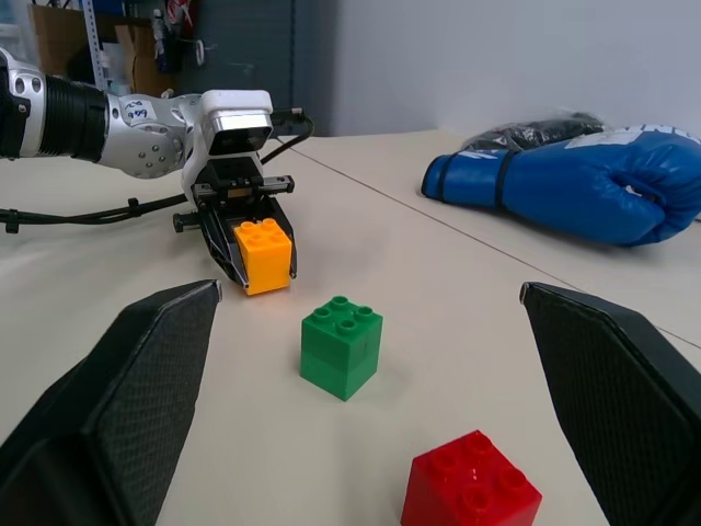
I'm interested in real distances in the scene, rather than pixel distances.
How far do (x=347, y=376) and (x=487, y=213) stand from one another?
0.346 meters

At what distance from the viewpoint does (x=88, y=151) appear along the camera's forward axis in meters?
0.314

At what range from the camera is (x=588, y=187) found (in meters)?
0.403

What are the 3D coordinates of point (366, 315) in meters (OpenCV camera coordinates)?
(0.011, 0.027, 0.224)

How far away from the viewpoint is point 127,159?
1.090ft

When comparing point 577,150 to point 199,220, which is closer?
point 199,220

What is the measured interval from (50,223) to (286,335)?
9.37 inches

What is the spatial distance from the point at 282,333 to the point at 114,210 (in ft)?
0.712

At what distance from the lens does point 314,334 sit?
8.67 inches

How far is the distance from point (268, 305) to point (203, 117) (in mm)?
136

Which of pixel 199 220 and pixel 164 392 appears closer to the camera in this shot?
pixel 164 392

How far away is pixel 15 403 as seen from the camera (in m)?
0.207

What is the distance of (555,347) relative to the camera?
0.283ft

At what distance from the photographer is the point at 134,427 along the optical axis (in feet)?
0.200

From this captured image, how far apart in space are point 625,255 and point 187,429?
1.475 ft

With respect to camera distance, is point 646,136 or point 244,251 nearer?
point 244,251

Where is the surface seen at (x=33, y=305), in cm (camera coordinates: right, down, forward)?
(-20.1, 2.8, 27.7)

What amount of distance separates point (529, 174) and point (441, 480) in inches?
15.32

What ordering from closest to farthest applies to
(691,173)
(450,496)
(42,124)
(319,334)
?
(450,496) → (319,334) → (42,124) → (691,173)

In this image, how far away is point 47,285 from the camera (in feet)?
0.976

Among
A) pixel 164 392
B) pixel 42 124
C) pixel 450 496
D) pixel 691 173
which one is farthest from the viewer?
pixel 691 173

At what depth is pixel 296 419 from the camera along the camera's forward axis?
0.217 meters

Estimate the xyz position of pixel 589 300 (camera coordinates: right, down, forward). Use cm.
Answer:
(4.6, 0.7, 8.1)
